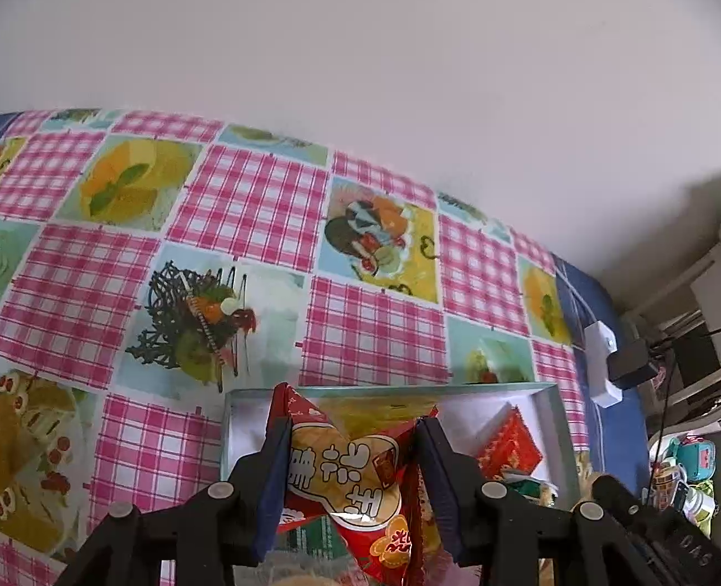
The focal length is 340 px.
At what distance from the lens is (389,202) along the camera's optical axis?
13.70 inches

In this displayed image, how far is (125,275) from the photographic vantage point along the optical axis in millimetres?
209

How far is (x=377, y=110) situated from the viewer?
32.8 cm

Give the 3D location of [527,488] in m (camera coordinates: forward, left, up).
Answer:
(0.196, -0.125, -0.138)

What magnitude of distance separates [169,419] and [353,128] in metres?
0.328

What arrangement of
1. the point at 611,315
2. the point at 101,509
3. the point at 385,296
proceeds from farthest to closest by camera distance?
the point at 611,315 > the point at 385,296 > the point at 101,509

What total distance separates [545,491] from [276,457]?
23.2 cm

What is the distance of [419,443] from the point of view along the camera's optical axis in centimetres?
9.8

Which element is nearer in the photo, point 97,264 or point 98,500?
point 98,500

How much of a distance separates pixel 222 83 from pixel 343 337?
0.970 feet

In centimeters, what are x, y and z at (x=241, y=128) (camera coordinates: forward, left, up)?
(32.7, 12.8, 18.5)

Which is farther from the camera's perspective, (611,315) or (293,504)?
(611,315)

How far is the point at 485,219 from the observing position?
414 mm

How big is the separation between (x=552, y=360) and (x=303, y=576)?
35.1cm

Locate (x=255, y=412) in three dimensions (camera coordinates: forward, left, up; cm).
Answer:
(19.3, 6.5, -7.2)

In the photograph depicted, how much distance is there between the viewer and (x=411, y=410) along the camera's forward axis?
0.705ft

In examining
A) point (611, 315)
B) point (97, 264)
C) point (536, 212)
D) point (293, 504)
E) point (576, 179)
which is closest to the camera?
point (293, 504)

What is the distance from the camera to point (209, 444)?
17.7 cm

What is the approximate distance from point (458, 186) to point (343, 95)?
0.587ft

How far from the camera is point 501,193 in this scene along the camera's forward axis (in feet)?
1.333

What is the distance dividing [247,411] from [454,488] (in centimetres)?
15.5

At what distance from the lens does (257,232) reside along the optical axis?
27.4 centimetres

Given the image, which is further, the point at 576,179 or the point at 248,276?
the point at 576,179
